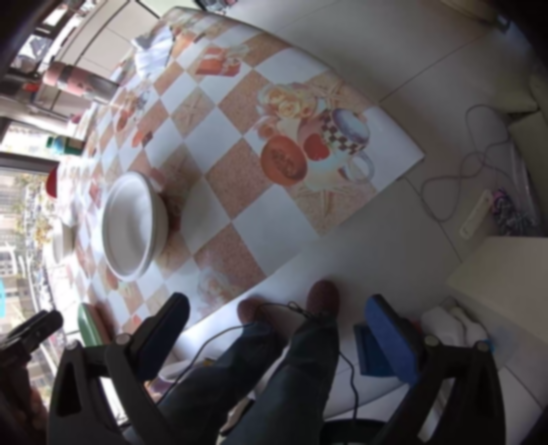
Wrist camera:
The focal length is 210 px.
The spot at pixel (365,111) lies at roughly 0.172 m from the camera.
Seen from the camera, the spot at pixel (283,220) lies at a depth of 0.201 m.
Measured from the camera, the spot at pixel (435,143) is 0.348 m away.
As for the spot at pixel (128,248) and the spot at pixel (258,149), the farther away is the spot at pixel (128,248).
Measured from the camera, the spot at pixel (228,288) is 0.219 m away.
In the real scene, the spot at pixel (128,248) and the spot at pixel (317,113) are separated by 0.291 m, point to point.
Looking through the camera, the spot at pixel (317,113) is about 0.186 m away.
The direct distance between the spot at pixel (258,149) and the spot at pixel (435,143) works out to 0.417 m.
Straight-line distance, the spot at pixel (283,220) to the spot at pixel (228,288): 0.094 m.
